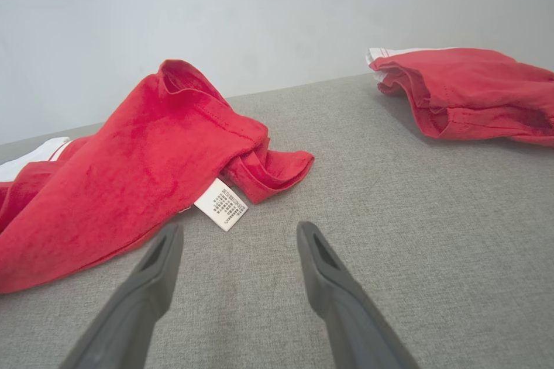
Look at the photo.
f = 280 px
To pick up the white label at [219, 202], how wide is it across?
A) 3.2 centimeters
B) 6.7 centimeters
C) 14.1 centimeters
A
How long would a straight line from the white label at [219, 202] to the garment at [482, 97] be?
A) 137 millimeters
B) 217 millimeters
B
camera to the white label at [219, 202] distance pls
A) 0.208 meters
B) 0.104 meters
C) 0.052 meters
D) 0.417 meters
A
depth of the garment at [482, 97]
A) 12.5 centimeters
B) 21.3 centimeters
B
